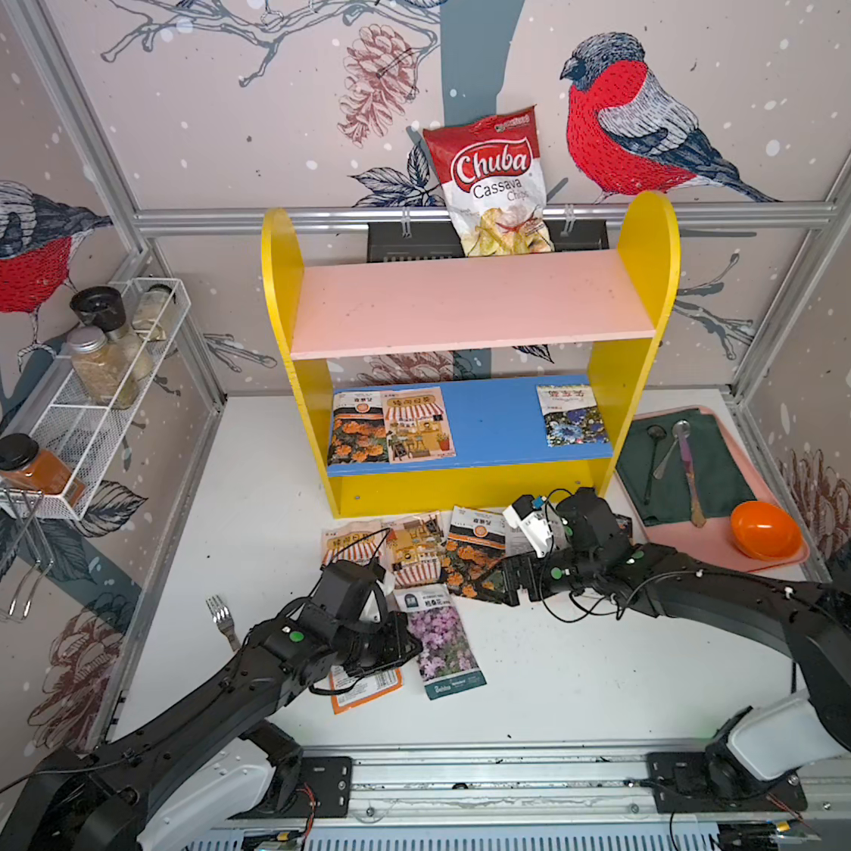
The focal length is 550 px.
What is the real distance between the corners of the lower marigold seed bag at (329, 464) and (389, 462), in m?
0.101
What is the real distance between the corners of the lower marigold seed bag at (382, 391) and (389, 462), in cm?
16.1
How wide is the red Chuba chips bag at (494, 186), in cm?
16.6
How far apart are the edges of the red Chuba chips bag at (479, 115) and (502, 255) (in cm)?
21.0
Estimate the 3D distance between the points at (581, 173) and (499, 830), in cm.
99.7
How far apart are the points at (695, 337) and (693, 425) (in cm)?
20.7
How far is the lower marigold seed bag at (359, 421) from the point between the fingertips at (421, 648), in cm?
40.2
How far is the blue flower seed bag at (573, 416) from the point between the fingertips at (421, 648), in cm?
47.6
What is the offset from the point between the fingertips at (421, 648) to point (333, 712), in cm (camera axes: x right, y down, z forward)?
-13.0, 9.4, -0.4
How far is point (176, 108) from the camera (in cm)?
83.2
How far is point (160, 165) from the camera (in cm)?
90.2
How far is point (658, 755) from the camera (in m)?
0.764
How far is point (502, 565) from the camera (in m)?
0.756
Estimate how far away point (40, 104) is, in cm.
76.2
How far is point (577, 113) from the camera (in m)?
0.867
